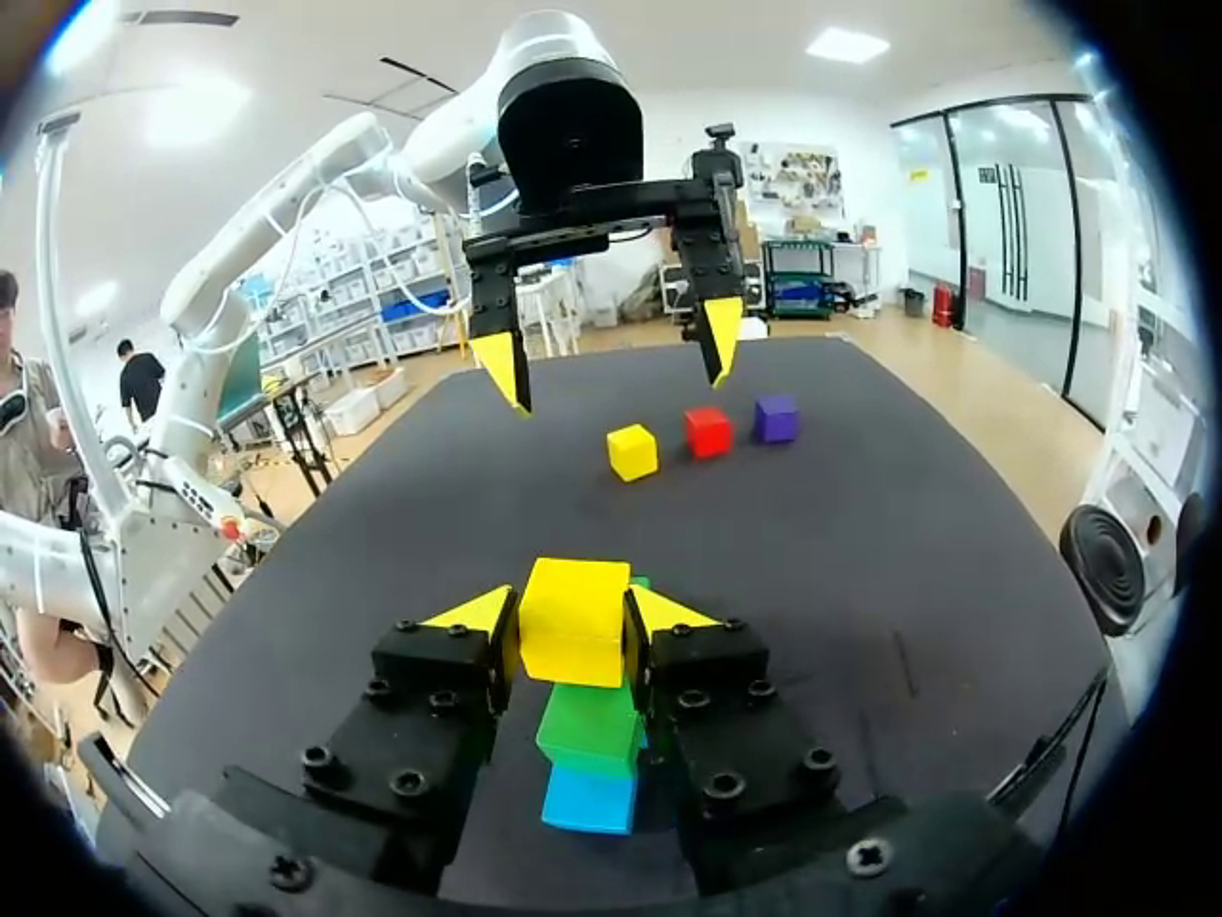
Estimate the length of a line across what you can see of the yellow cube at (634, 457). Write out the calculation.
Physical span ≈ 4.0 cm
Edges: (626, 429), (640, 477)
Span in the image = √((640 − 626)² + (477 − 429)²) = 50 px
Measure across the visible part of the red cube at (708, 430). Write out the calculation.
Physical span ≈ 4.0 cm
Edges: (705, 407), (713, 454)
Span in the image = √((713 − 705)² + (454 − 407)²) = 48 px
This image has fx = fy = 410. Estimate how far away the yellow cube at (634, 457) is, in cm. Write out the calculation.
Depth = focal length × physical span ÷ span in the image = 410 × 4.0 ÷ 50 = 32.8 cm
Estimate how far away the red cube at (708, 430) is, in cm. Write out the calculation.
Depth = focal length × physical span ÷ span in the image = 410 × 4.0 ÷ 48 = 34.2 cm
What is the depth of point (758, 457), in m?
0.315
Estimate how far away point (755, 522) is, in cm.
25.3
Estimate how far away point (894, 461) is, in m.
0.268
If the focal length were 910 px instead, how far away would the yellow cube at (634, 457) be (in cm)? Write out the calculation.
Depth = focal length × physical span ÷ span in the image = 910 × 4.0 ÷ 50 = 72.8 cm
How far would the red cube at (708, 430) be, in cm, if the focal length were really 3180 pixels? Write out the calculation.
Depth = focal length × physical span ÷ span in the image = 3180 × 4.0 ÷ 48 = 265.0 cm
